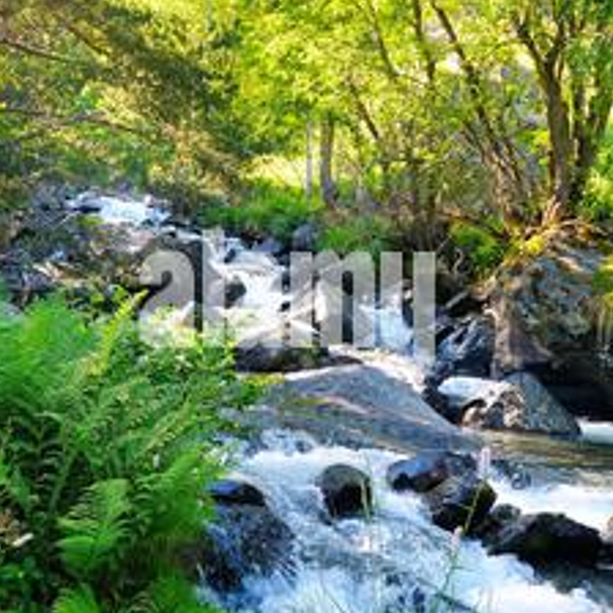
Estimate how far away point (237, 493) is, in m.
7.117
